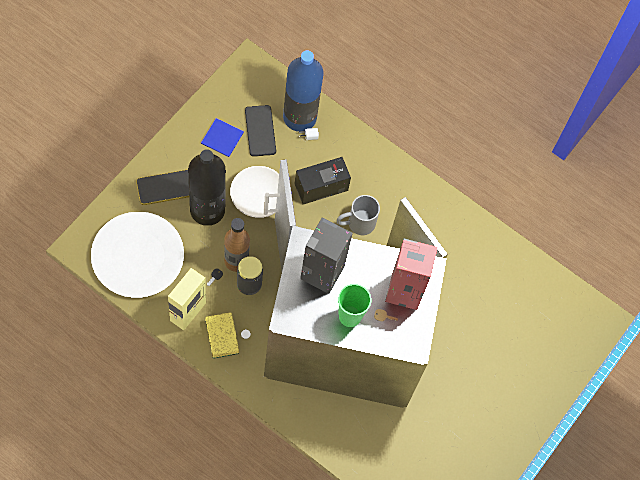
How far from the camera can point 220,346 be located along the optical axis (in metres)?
3.248

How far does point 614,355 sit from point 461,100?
1.399 metres

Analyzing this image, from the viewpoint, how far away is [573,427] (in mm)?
3965

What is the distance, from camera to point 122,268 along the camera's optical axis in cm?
333.2

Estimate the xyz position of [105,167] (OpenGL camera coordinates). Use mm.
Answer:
(-656, 222, -4174)

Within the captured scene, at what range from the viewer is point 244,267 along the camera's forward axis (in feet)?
10.614

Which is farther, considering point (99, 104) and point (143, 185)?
point (99, 104)

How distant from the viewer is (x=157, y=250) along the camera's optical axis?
3356 millimetres

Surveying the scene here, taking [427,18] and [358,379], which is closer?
[358,379]

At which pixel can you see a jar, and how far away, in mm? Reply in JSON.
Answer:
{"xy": [249, 275], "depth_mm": 3228}

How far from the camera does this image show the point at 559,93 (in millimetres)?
4384

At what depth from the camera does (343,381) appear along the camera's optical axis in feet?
10.351

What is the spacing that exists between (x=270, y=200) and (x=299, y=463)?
2.813ft

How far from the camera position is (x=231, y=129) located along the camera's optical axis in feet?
11.462

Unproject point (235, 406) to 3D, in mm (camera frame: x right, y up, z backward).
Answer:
(-242, -478, -3918)

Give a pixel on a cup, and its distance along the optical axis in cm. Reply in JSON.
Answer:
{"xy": [353, 304], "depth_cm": 295.4}

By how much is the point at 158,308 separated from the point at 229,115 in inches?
21.78

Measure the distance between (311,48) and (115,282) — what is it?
4.507ft

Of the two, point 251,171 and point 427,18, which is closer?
point 251,171
